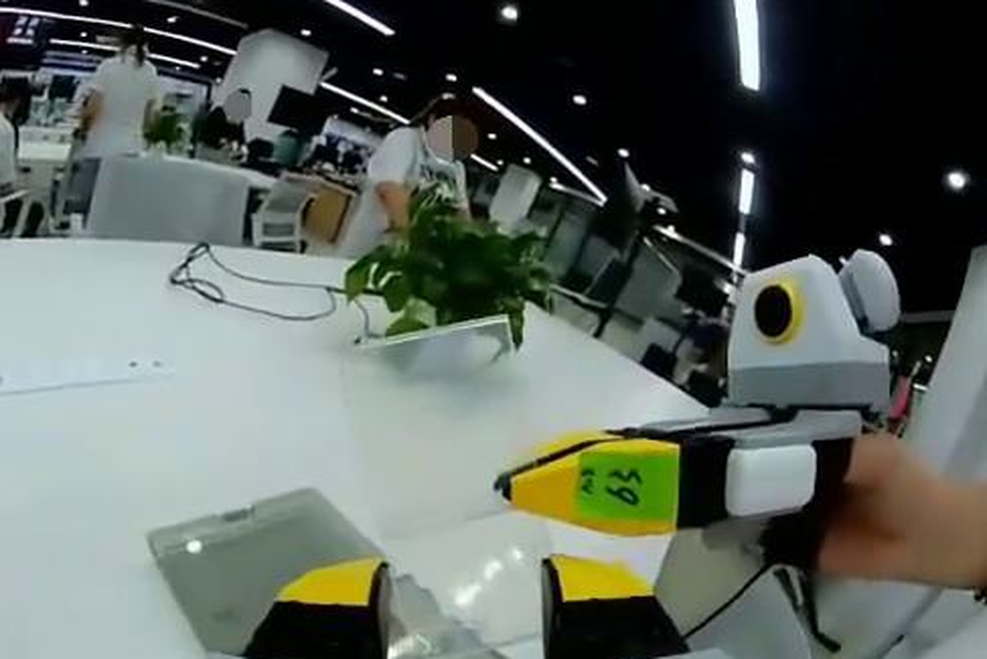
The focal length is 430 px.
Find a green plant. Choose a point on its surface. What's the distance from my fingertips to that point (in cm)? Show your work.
Where the fingertips would meet: at (472, 573), depth ~ 11.6 cm
Green plant: at (454, 268), depth ~ 65.3 cm
Forward = object depth - fingertip depth = 65.3 - 11.6 = 53.7 cm
Right of the fingertips ~ -1.2 cm
Down from the fingertips ~ -22.1 cm
Straight-line distance = sqrt(forward**2 + right**2 + down**2) = sqrt(53.7**2 + (-1.2)**2 + (-22.1)**2) = 58.1 cm
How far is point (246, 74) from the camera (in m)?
3.848
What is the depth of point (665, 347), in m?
4.621
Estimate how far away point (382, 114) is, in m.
4.770
